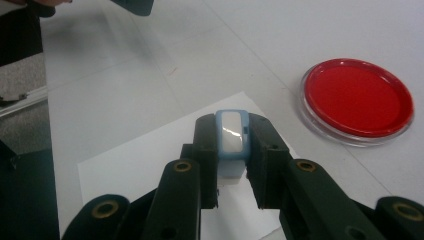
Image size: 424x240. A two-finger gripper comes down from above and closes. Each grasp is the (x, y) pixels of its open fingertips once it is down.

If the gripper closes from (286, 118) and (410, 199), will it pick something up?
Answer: No

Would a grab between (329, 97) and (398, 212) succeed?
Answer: No

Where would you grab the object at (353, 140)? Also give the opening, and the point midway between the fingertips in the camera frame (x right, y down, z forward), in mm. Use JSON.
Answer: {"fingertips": [[298, 76], [407, 135]], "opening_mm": 90, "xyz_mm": [110, -13, 176]}

